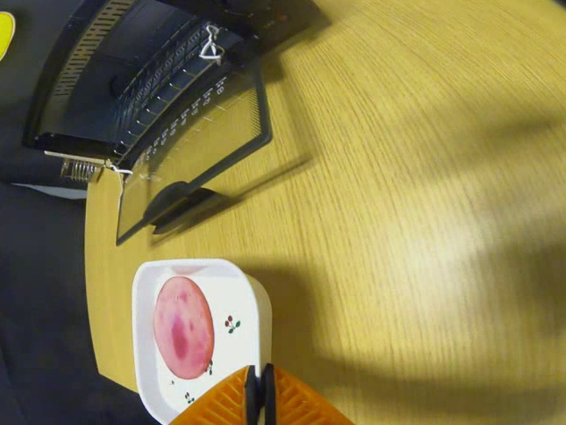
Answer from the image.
Point (299,174) — depth (centimetres)? No need to be exact.

22 cm.

Which has the larger depth value, point (391,313) or point (242,246)?

Point (242,246).

Compute the depth of point (307,207) in camera coordinates. Measure in centimetres. No need to be exact.

21 cm.

Depth to point (455,124), please. Measure in centimetres. No need to be exact.

15 cm.

What's the camera's distance to point (443,331) (centimetres)? No need to be exact.

13 cm.

Camera distance of point (376,97) (centimetres)? No need to be exact.

19 cm.

Roughly how far is point (242,246) from point (443,331) in the actual scene (centimetres)? No need to be exact.

18 cm.

